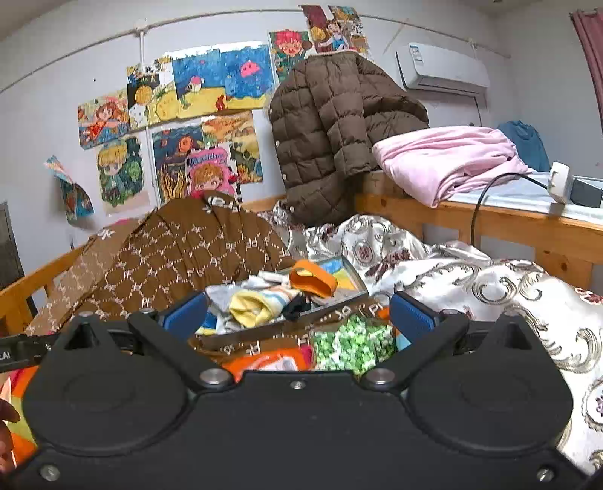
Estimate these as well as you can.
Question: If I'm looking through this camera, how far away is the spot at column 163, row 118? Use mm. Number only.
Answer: 1270

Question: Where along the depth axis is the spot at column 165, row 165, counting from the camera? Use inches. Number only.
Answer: 51.2

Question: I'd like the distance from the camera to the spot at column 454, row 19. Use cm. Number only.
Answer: 179.3

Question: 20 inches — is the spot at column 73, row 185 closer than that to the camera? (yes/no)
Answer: no

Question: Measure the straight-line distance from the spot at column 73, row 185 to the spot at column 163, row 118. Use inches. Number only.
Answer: 24.9

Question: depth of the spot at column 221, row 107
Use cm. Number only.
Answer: 138.2

